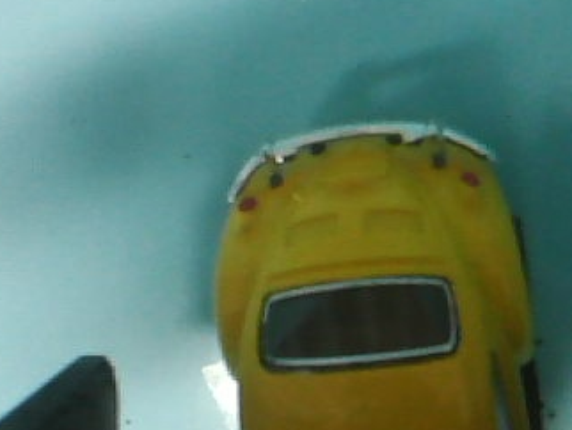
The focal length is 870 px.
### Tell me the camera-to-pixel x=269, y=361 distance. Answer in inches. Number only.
4.3

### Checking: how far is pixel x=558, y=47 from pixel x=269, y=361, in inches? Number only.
2.5

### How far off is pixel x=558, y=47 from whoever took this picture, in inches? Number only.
5.0

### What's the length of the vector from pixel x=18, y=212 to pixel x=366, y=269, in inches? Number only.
2.7

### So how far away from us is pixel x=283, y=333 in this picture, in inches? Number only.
4.3

